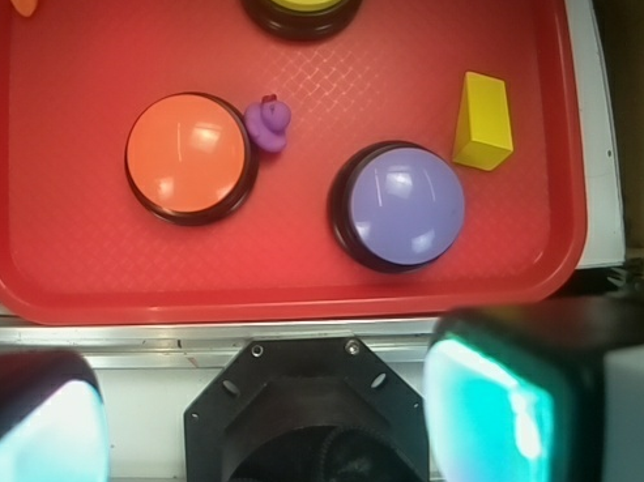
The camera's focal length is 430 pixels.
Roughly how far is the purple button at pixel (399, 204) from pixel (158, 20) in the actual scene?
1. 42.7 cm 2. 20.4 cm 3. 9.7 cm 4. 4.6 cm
2
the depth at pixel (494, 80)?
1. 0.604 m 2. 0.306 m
2
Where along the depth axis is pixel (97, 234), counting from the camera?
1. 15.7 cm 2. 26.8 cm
2
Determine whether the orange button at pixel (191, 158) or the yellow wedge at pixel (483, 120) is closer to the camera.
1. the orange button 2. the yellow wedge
1
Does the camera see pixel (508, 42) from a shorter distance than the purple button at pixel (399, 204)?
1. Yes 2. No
2
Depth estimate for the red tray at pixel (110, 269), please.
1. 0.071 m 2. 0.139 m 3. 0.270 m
3
